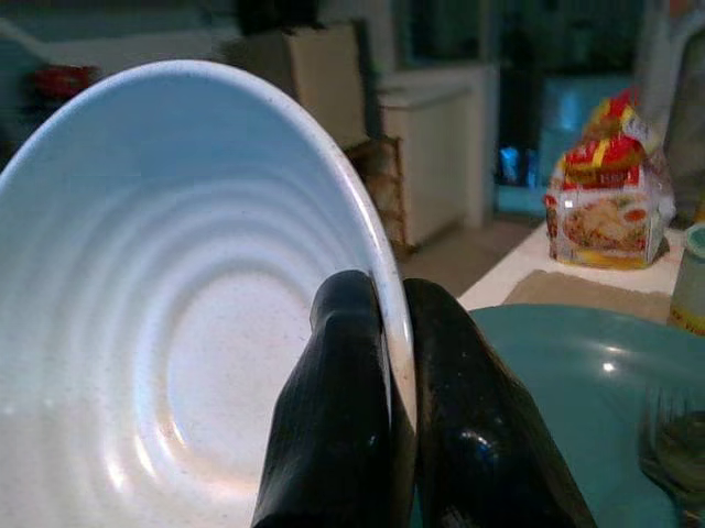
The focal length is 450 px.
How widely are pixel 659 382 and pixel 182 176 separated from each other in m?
0.282

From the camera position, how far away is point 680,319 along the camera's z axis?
1.001 ft

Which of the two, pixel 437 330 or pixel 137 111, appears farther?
pixel 137 111

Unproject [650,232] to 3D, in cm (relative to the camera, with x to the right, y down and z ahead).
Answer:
(26.5, -2.3, 39.4)

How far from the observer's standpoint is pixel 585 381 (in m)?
0.278

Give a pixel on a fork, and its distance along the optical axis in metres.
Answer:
[674,446], 0.231 metres

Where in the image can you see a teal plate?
(568,369)

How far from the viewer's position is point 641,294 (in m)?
0.381

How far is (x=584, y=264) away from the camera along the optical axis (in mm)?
434

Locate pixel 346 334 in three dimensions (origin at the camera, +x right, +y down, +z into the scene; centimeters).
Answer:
(-0.1, 1.2, 6.8)

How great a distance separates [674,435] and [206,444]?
0.788 ft

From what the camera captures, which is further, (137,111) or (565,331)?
(565,331)

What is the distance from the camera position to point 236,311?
0.137 metres

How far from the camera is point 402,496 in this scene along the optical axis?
65 millimetres

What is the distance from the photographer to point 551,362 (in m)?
0.291

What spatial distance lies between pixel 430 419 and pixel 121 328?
0.125 m

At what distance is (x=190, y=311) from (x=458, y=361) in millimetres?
106

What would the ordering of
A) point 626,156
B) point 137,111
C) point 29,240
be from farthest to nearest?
1. point 626,156
2. point 29,240
3. point 137,111

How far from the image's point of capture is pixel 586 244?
424 millimetres
